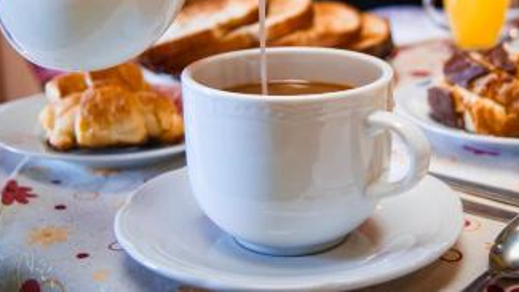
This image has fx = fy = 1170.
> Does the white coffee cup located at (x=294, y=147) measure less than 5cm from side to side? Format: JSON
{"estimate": false}
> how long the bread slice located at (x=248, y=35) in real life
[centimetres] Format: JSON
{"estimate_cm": 13.0}
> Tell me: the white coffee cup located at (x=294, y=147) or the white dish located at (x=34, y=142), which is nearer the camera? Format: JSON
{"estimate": "white coffee cup"}
